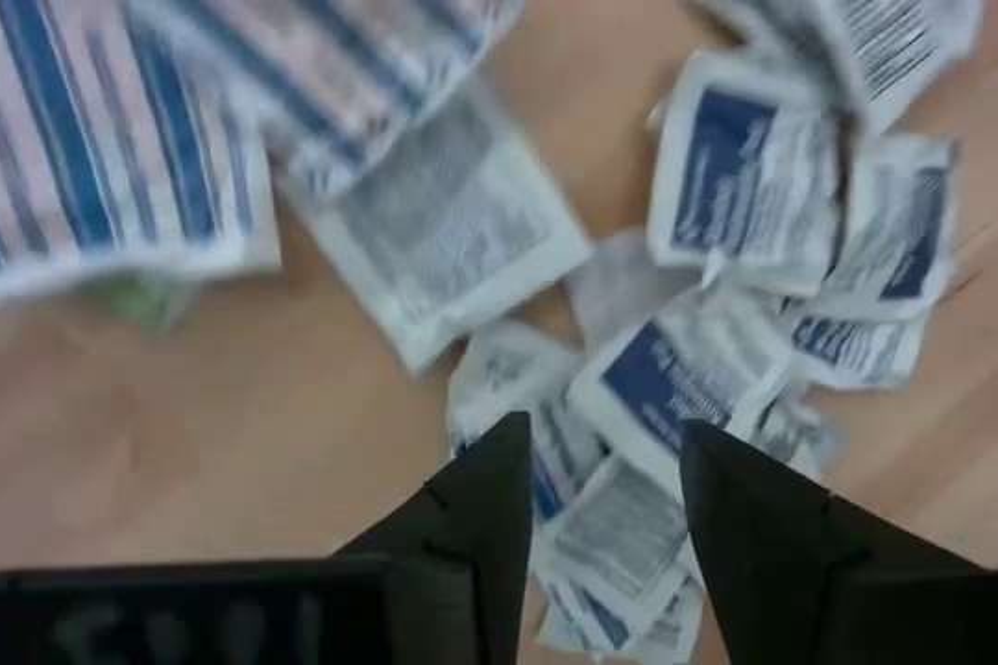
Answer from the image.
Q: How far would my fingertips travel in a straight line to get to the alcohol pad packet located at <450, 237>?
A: about 5.8 cm
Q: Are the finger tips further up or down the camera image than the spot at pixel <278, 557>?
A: up
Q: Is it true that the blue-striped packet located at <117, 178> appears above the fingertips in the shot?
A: yes
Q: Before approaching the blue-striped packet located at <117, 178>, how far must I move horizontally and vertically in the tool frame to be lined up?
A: 9.2 cm left and 4.6 cm up
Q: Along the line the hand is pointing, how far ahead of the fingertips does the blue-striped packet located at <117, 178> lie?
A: about 1.6 cm
